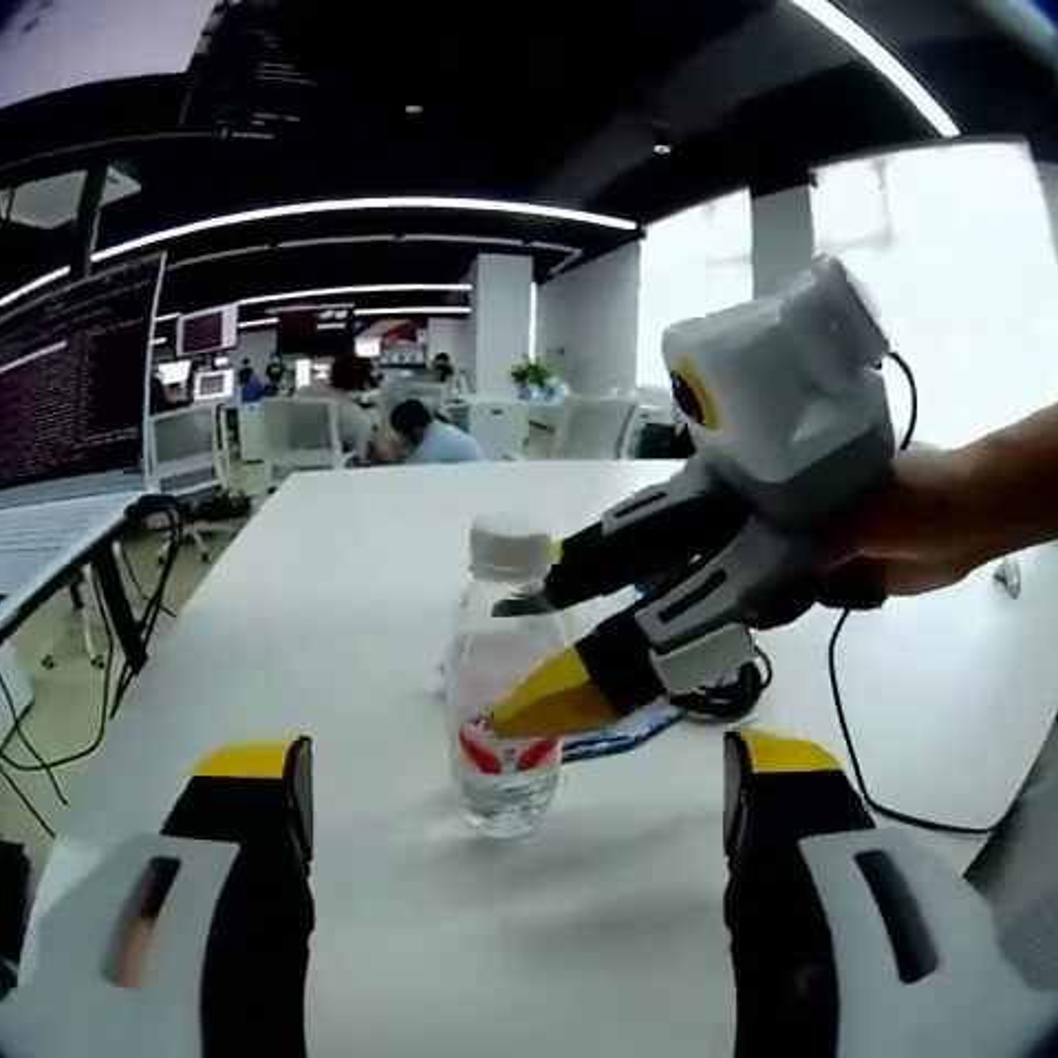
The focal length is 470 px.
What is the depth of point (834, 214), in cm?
182.9
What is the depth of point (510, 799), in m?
0.21
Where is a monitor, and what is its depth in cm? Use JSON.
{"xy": [210, 384], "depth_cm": 282.3}
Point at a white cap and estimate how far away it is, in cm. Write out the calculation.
Location: (510, 549)
Opposite edges: (470, 548), (552, 548)
Apparent size = 552 - 470 = 82 px
Actual size ≈ 3.1 cm
Distance from the camera = focal length × actual size / apparent size = 470 × 3.1 / 82 = 17.8 cm
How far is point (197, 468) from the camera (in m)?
2.33
